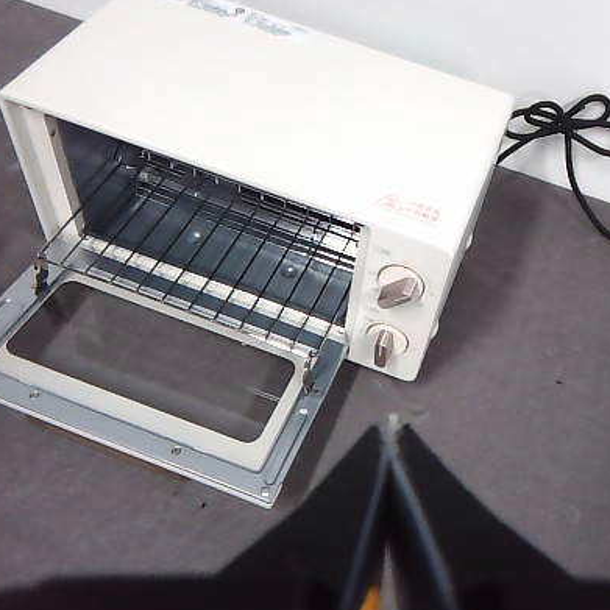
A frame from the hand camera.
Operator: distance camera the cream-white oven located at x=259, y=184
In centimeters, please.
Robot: 50.5 cm
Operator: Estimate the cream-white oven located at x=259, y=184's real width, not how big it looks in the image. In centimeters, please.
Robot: 36.2 cm
